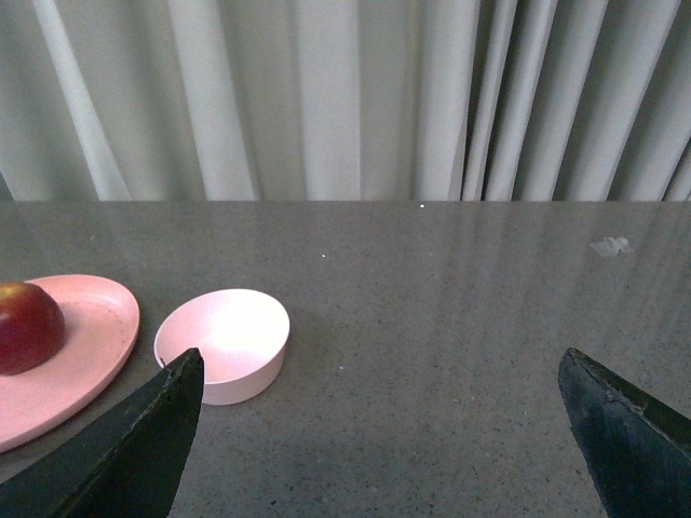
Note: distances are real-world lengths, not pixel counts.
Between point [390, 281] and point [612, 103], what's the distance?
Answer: 0.424 m.
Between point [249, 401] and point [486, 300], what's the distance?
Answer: 0.283 m.
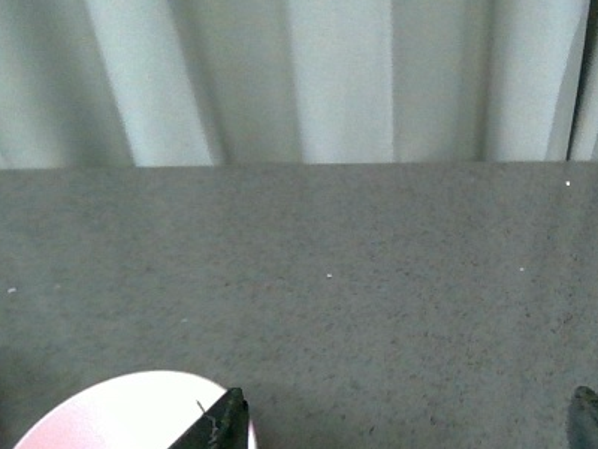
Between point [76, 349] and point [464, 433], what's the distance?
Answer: 0.261 m.
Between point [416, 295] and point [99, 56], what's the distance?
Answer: 0.350 m.
